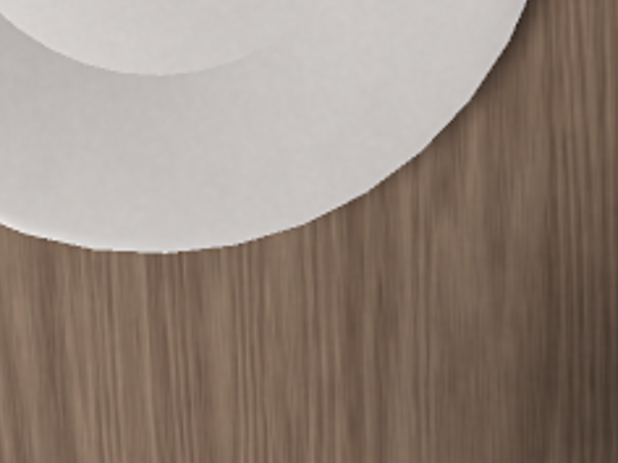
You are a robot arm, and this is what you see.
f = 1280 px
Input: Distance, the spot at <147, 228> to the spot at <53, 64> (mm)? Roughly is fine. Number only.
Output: 37
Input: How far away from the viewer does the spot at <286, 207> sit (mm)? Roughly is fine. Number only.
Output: 246
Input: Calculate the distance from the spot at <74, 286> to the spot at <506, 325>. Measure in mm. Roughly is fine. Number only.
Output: 90
